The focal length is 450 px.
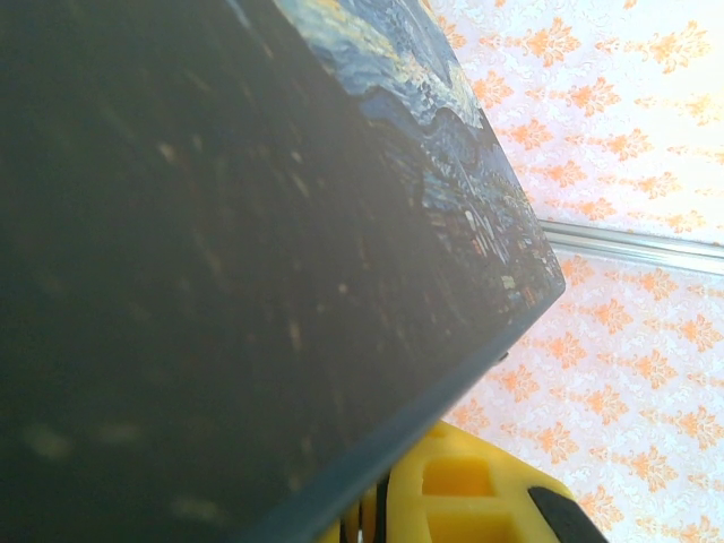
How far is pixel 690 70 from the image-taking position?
0.474 meters

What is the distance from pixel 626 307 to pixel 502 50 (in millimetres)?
452

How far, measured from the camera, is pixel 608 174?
2.090ft

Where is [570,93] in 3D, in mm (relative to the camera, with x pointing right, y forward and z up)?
(262, 540, 219)

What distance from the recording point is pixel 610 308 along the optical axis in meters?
0.711

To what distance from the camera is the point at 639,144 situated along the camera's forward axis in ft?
1.887

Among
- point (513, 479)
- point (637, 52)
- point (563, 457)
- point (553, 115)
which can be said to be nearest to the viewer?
point (513, 479)

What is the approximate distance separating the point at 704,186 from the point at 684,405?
0.310m

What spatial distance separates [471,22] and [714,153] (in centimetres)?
35.1

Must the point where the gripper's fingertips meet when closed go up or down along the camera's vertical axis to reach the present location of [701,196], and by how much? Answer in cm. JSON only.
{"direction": "up", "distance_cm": 14.2}

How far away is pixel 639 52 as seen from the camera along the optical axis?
47.2 cm

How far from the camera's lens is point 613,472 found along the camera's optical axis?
0.611 meters

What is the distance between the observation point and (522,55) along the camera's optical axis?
1.693ft

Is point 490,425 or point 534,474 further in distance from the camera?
point 490,425

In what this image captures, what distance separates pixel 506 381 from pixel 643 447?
199 millimetres

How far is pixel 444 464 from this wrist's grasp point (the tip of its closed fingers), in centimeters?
2.6

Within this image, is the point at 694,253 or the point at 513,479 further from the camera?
the point at 694,253

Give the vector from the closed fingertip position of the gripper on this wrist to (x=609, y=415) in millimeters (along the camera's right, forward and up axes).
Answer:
(367, 549, -174)

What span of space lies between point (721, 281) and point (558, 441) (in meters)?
0.373

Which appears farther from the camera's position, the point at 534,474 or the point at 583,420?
the point at 583,420

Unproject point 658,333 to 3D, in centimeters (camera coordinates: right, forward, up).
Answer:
(46.7, 68.1, -9.4)

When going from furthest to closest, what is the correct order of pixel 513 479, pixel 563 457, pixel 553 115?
pixel 563 457, pixel 553 115, pixel 513 479

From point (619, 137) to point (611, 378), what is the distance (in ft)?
1.149

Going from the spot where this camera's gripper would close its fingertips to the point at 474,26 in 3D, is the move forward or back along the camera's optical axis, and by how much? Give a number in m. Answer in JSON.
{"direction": "forward", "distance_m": 0.407}

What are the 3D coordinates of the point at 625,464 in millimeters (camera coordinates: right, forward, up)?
(373, 613, -267)

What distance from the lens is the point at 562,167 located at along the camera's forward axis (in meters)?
0.653

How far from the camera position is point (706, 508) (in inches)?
22.68
